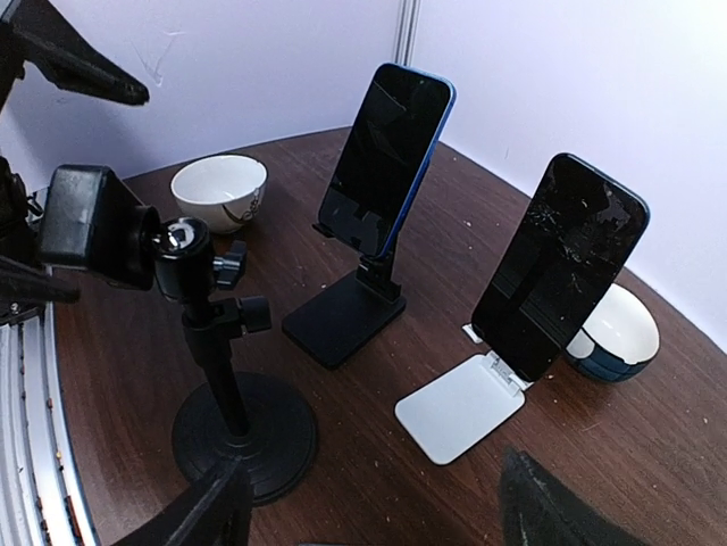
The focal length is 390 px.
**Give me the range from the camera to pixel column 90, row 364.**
28.9cm or so.

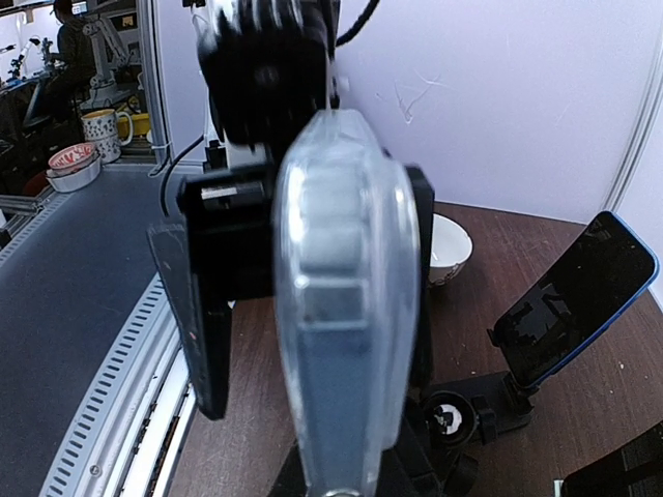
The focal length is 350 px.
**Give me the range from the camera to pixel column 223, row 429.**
29.3cm or so.

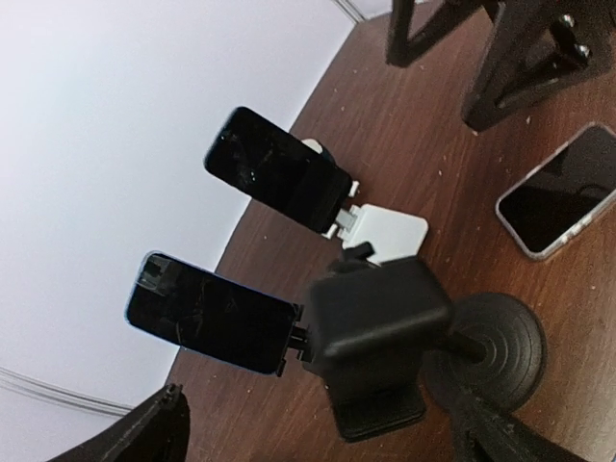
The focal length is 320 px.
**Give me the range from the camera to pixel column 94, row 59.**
46.5cm or so.

